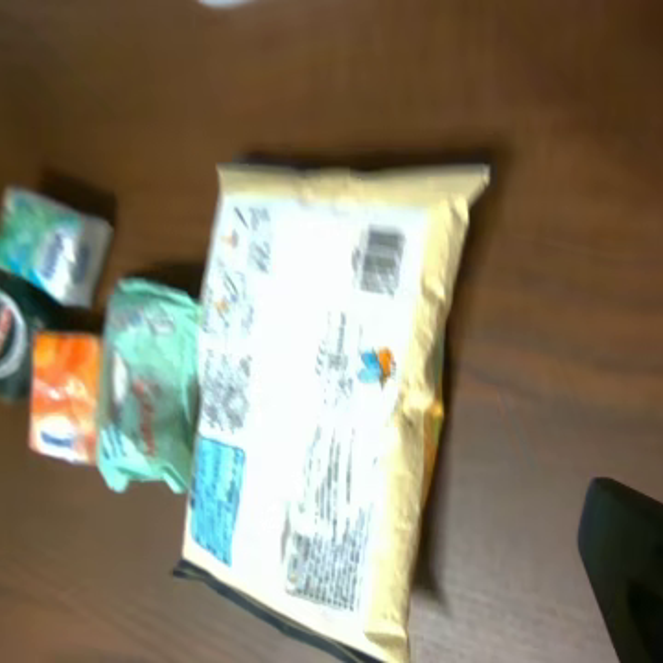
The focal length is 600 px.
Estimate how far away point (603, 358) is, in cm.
23.8
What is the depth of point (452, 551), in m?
0.27
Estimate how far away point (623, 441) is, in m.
0.23
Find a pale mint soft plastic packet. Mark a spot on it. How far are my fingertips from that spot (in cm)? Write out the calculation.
Where the fingertips would meet: at (254, 548), depth ~ 9.5 cm
Pale mint soft plastic packet: at (153, 314), depth ~ 30.7 cm
Ahead = object depth - fingertip depth = 30.7 - 9.5 = 21.2 cm
Right of the fingertips ~ -5.2 cm
Down from the fingertips ~ -4.3 cm
Total distance = sqrt(ahead**2 + right**2 + down**2) = sqrt(21.2**2 + (-5.2)**2 + (-4.3)**2) = 22.2 cm
